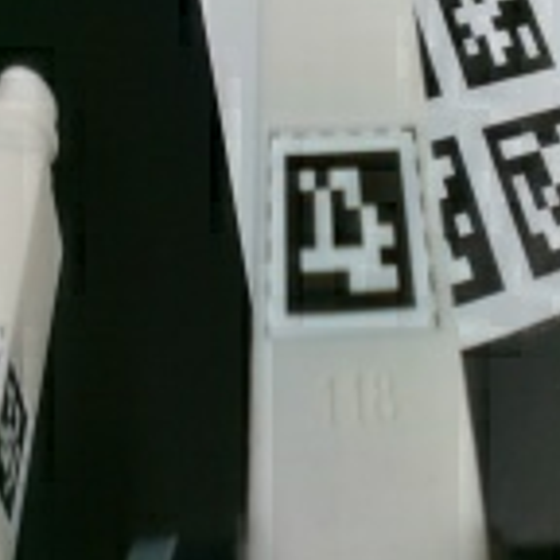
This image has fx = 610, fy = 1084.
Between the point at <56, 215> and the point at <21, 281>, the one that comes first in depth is the point at <21, 281>.
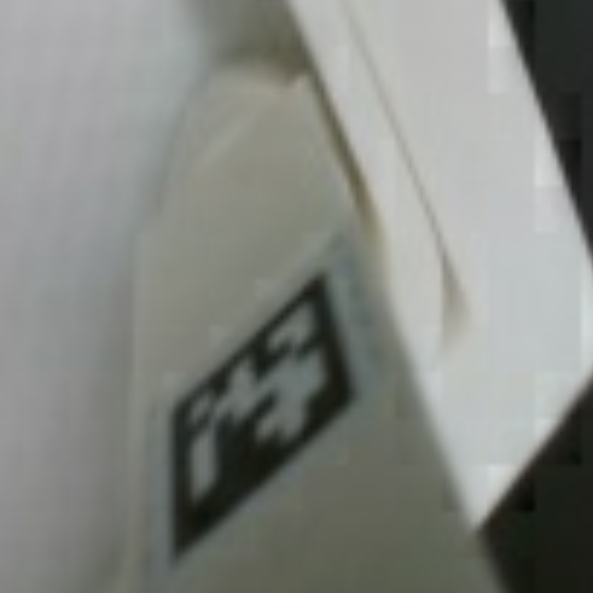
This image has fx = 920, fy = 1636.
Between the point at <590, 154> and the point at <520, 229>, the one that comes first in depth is the point at <520, 229>.
